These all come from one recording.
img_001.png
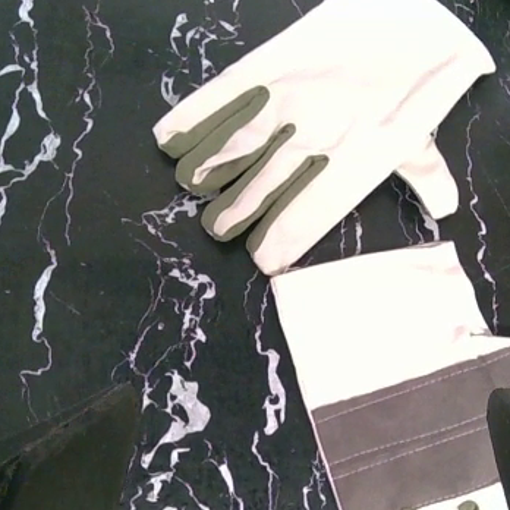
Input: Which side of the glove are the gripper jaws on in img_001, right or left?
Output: left
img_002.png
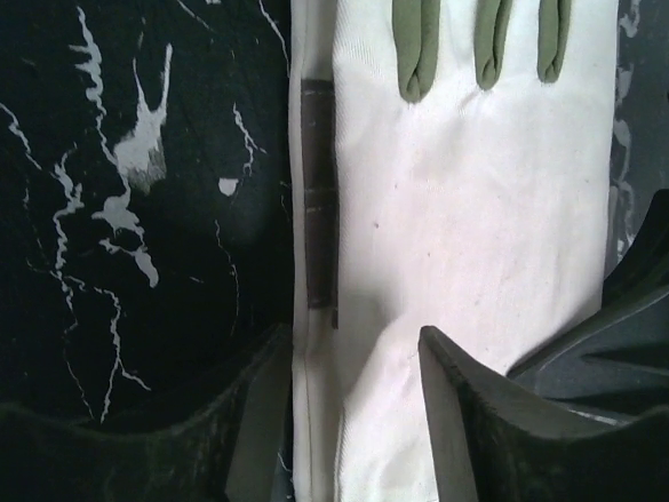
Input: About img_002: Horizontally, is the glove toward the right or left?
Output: right
